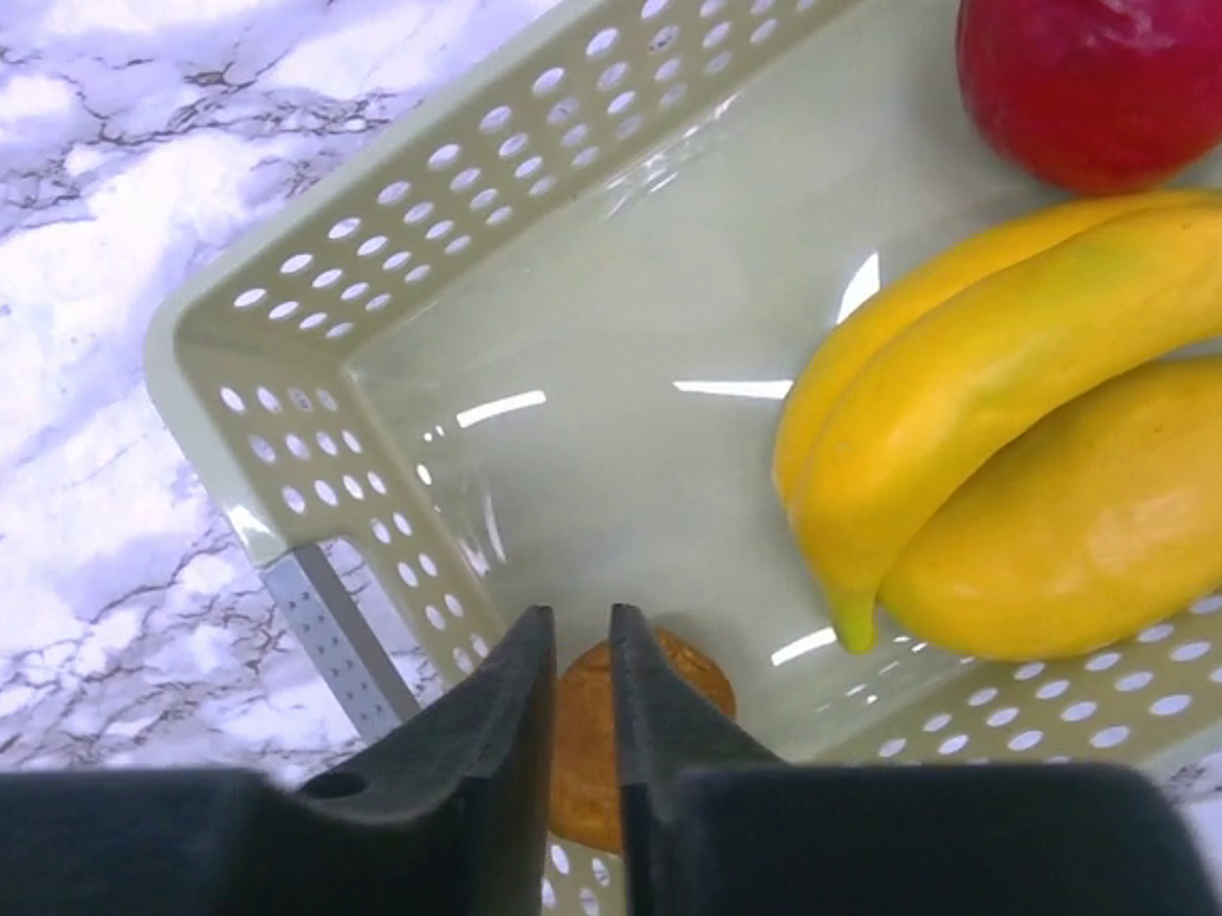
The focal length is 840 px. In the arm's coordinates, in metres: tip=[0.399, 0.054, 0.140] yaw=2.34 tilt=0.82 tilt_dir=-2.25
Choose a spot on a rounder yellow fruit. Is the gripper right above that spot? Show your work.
Rounder yellow fruit: pixel (1142, 498)
Where the gripper would land: (646, 554)
Error right in the picture ≈ 0.126 m
Error up in the picture ≈ 0.019 m
Picture right, in the arm's axes = (cos(yaw), sin(yaw)) = (cos(2.34), sin(2.34)) = (-0.696, 0.718)
Picture up, in the arm's axes = (-sin(yaw), cos(yaw)) = (-0.718, -0.696)
Move = error right × picture right + error up × picture up = 0.126 × (-0.696, 0.718) + 0.019 × (-0.718, -0.696) = (-0.101, 0.077) m
New position = tip + move = (0.399, 0.054) + (-0.101, 0.077) = (0.298, 0.131) m
Length of the move = √((-0.101)² + 0.077²) = 0.127 m
Lined up (within 0.02 m)? 0.127 ≥ 0.02, so no
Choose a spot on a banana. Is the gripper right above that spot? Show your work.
Banana: pixel (1155, 281)
Where the gripper would land: (646, 554)
Error right in the picture ≈ 0.119 m
Error up in the picture ≈ 0.068 m
Picture right, in the arm's axes = (cos(yaw), sin(yaw)) = (cos(2.34), sin(2.34)) = (-0.696, 0.718)
Picture up, in the arm's axes = (-sin(yaw), cos(yaw)) = (-0.718, -0.696)
Move = error right × picture right + error up × picture up = 0.119 × (-0.696, 0.718) + 0.068 × (-0.718, -0.696) = (-0.132, 0.038) m
New position = tip + move = (0.399, 0.054) + (-0.132, 0.038) = (0.267, 0.092) m
Length of the move = √((-0.132)² + 0.038²) = 0.137 m
Lined up (within 0.02 m)? 0.137 ≥ 0.02, so no
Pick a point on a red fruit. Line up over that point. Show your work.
Red fruit: pixel (1104, 94)
Where the gripper would land: (646, 554)
Error right in the picture ≈ 0.109 m
Error up in the picture ≈ 0.110 m
Picture right, in the arm's axes = (cos(yaw), sin(yaw)) = (cos(2.34), sin(2.34)) = (-0.696, 0.718)
Picture up, in the arm's axes = (-sin(yaw), cos(yaw)) = (-0.718, -0.696)
Move = error right × picture right + error up × picture up = 0.109 × (-0.696, 0.718) + 0.110 × (-0.718, -0.696) = (-0.155, 0.002) m
New position = tip + move = (0.399, 0.054) + (-0.155, 0.002) = (0.244, 0.056) m
Length of the move = √((-0.155)² + 0.002²) = 0.155 m
Lined up to begin with (within 0.02 m)? 0.155 ≥ 0.02, so no
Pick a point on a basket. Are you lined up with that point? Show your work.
Basket: pixel (498, 362)
Where the gripper would land: (646, 554)
Error right in the picture ≈ -0.048 m
Error up in the picture ≈ 0.061 m
Picture right, in the arm's axes = (cos(yaw), sin(yaw)) = (cos(2.34), sin(2.34)) = (-0.696, 0.718)
Picture up, in the arm's axes = (-sin(yaw), cos(yaw)) = (-0.718, -0.696)
Move = error right × picture right + error up × picture up = -0.048 × (-0.696, 0.718) + 0.061 × (-0.718, -0.696) = (-0.010, -0.077) m
New position = tip + move = (0.399, 0.054) + (-0.010, -0.077) = (0.389, -0.023) m
Length of the move = √((-0.010)² + (-0.077)²) = 0.078 m
Lined up (within 0.02 m)? 0.078 ≥ 0.02, so no
